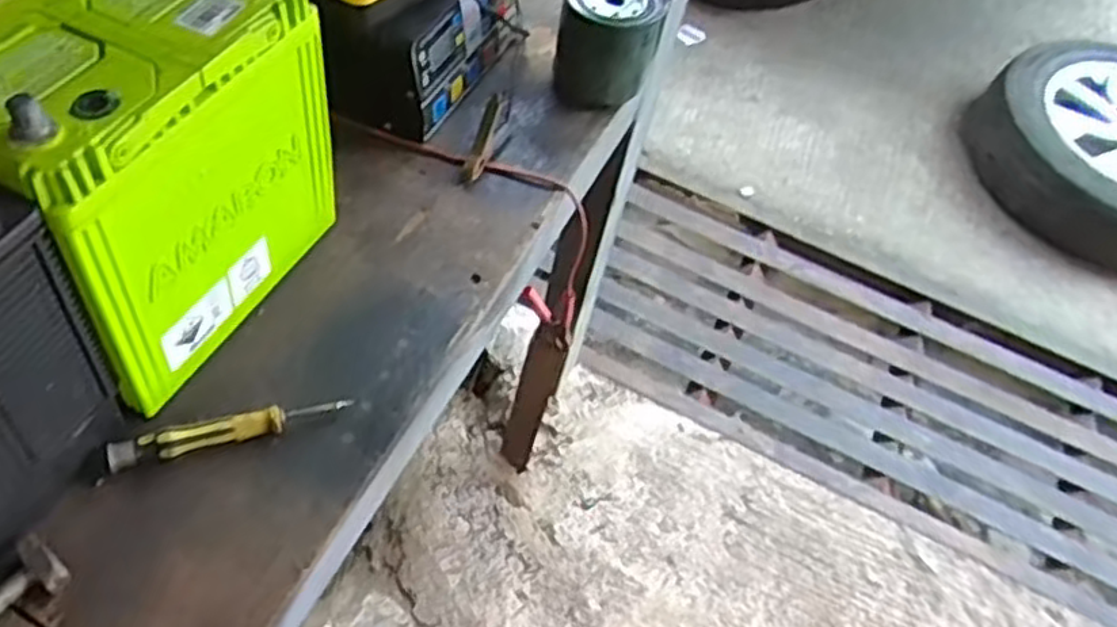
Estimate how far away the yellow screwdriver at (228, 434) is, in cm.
51.0
